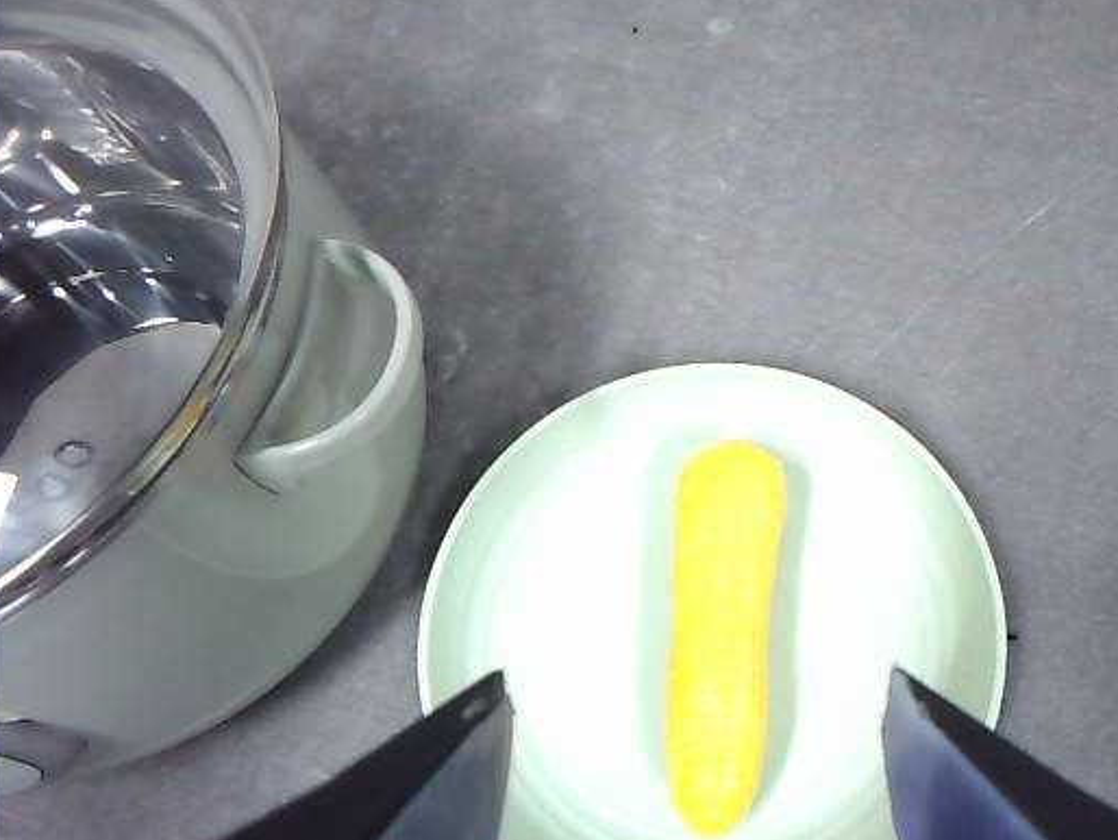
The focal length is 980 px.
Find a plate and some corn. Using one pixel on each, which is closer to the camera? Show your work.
Plate: pixel (510, 577), depth ≈ 36.2 cm
Corn: pixel (723, 638), depth ≈ 31.7 cm
Compare the depths: 31.7 < 36.2
Closer: corn
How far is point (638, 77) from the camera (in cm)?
45.5
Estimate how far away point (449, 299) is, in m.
0.417
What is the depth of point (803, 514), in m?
0.366
